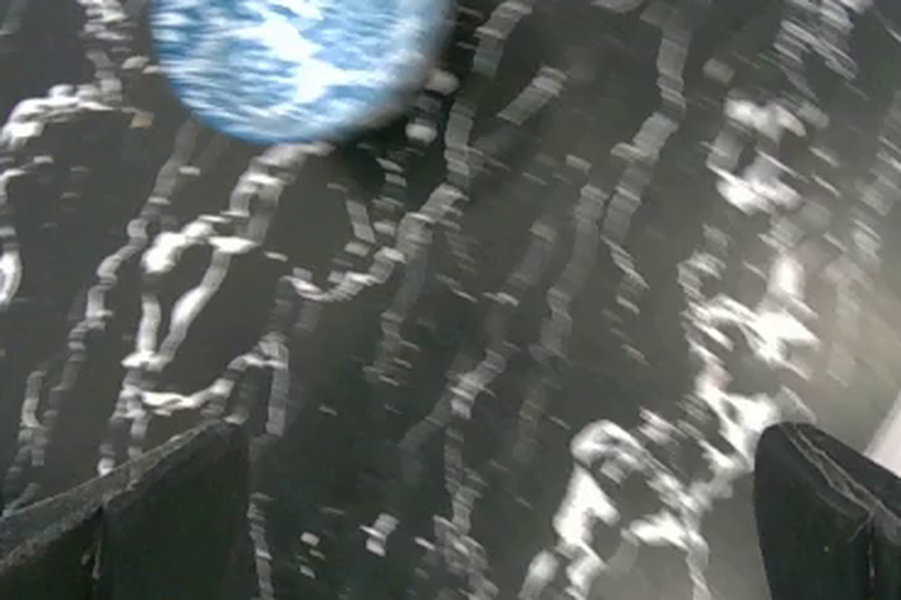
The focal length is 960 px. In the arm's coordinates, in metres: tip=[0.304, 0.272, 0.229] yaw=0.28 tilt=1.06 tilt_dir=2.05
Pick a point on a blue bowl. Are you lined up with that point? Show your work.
Blue bowl: pixel (299, 10)
Going straight down, the gripper lands at: (704, 457)
Error right in the picture ≈ -0.160 m
Error up in the picture ≈ 0.184 m
Picture right, in the arm's axes = (cos(yaw), sin(yaw)) = (cos(0.28), sin(0.28)) = (0.961, 0.276)
Picture up, in the arm's axes = (-sin(yaw), cos(yaw)) = (-0.276, 0.961)
Move = error right × picture right + error up × picture up = -0.160 × (0.961, 0.276) + 0.184 × (-0.276, 0.961) = (-0.205, 0.133) m
Target = tip + move = (0.304, 0.272) + (-0.205, 0.133) = (0.099, 0.405) m
Distance to move = √((-0.205)² + 0.133²) = 0.244 m
Lined up (within 0.02 m)? 0.244 ≥ 0.02, so no
